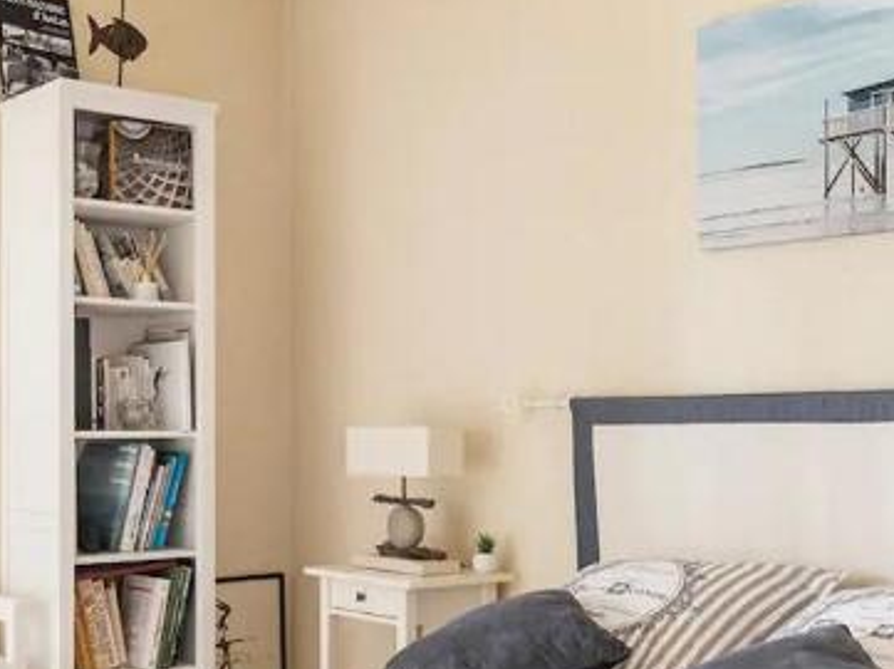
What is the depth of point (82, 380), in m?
4.023
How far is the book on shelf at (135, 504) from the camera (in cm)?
402.7
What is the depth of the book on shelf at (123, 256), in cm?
405.5
